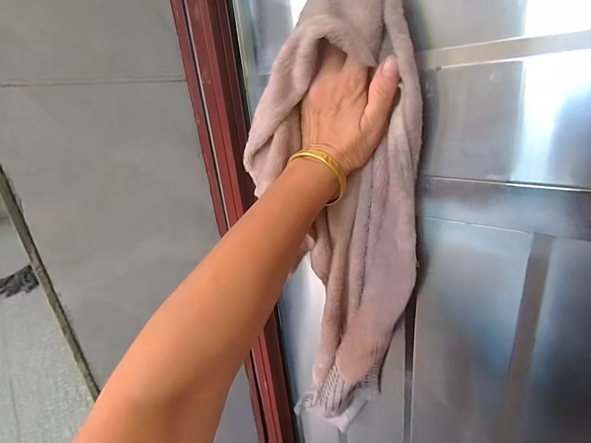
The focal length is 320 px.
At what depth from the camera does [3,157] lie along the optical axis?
1.046 feet

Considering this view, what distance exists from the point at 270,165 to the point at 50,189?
22.2cm

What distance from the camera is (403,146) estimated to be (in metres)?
0.25

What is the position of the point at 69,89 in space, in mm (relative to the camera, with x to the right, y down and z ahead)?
(-218, -129, 332)

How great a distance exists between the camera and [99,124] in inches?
14.03

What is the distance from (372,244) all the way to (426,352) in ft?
0.46

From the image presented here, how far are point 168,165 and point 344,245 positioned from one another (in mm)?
242

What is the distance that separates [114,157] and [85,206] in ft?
0.20

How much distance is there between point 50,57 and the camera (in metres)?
0.32

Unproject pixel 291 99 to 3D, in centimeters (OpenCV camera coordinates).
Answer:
(-0.2, -11.0, 29.2)

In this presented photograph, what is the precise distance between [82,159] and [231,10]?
0.22m

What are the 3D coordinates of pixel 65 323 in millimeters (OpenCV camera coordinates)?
(-255, 114, 384)

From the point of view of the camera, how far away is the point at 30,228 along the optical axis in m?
0.34

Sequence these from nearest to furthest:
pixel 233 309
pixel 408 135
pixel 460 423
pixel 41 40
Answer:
pixel 233 309, pixel 408 135, pixel 41 40, pixel 460 423

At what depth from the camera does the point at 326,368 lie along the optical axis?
409 mm

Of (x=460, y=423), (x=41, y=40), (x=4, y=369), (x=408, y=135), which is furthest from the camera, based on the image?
(x=4, y=369)

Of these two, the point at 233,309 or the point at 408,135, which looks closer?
the point at 233,309

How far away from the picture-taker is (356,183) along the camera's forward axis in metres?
0.31

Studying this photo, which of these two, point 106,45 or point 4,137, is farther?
point 106,45

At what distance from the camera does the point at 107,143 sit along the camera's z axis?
366mm

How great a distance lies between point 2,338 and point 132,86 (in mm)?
1742

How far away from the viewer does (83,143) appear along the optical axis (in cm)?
35.0
